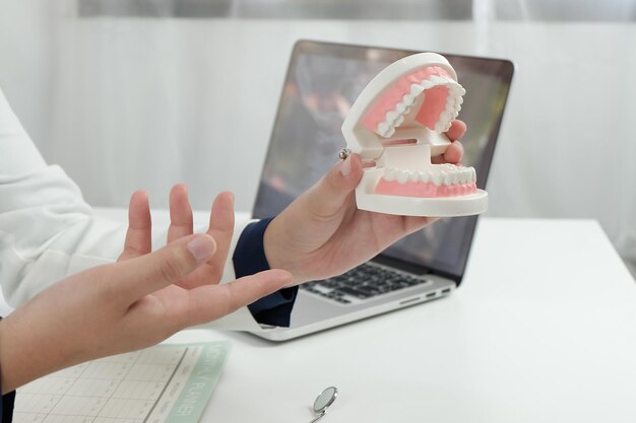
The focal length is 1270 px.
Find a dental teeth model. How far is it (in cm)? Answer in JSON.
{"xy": [411, 142], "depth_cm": 94.0}
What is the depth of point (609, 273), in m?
1.196
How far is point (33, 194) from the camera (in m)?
1.097
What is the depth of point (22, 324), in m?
0.783
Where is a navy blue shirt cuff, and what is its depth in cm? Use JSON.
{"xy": [257, 264], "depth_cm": 100.5}
